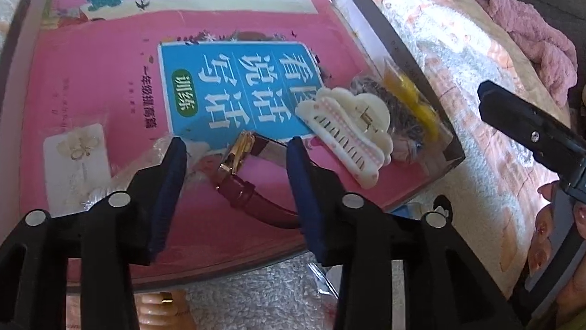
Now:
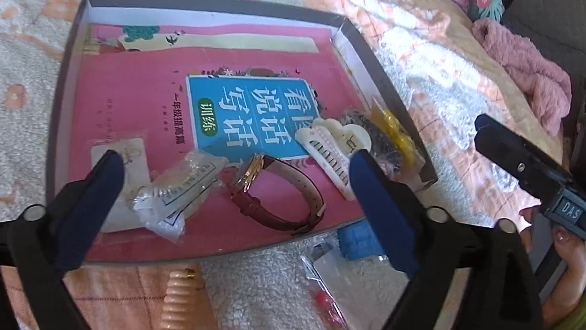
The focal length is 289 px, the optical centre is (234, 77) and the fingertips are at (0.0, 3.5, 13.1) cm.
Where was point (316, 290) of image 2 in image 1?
[330, 304]
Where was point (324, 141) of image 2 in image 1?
[333, 116]
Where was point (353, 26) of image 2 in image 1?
out of view
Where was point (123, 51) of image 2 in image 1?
[85, 22]
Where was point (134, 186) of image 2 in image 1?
[90, 186]
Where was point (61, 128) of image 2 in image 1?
[5, 117]
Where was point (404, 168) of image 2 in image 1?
[428, 145]
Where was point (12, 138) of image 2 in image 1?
out of view
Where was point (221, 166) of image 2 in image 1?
[200, 153]
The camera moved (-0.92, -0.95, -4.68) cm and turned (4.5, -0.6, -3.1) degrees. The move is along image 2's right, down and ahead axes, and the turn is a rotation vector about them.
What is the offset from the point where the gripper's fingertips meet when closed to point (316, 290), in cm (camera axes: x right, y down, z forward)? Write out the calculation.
Match in image 1: (330, 304)
Lens distortion: too large to triangulate
Depth ≈ 15.5 cm
Right of the camera ≈ 5.7 cm
Down from the camera ≈ 14.9 cm
Offset = (right, down, depth) − fingertips = (5.7, 14.9, 15.5) − (0.0, 3.5, 13.1) = (5.7, 11.4, 2.4) cm
Between the fingers? no
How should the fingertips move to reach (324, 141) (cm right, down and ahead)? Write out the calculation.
Match in image 1: (333, 116)
Lens distortion: too large to triangulate
Depth ≈ 21.6 cm
Right of the camera ≈ 7.1 cm
Down from the camera ≈ 5.1 cm
Offset = (right, down, depth) − fingertips = (7.1, 5.1, 21.6) − (0.0, 3.5, 13.1) = (7.1, 1.6, 8.5) cm
Between the fingers? no
